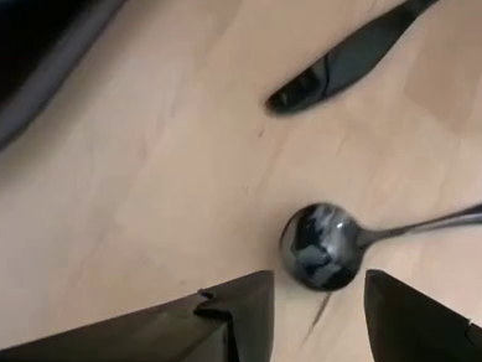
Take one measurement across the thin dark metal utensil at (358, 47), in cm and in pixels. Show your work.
Actual span ≈ 2.0 cm
Edges: (349, 35), (373, 67)
Span in pixels = √((373 - 349)² + (67 - 35)²) = 40 px
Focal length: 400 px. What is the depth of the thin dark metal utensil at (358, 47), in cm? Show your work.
Depth = focal length × actual span / span in pixels = 400 × 2.0 / 40 = 20.0 cm
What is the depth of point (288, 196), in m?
0.181
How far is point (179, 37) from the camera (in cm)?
17.0
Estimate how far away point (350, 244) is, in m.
0.177
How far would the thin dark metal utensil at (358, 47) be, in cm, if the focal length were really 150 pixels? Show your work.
Depth = focal length × actual span / span in pixels = 150 × 2.0 / 40 = 7.5 cm
